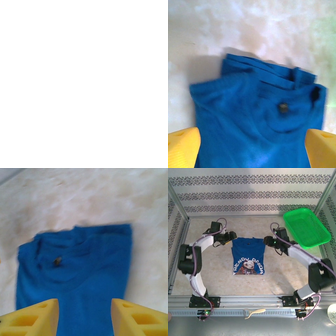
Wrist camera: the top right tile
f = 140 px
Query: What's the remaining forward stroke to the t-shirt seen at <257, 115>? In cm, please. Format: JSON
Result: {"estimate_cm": 6.8}
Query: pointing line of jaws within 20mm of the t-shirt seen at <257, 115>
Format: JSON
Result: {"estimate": false}
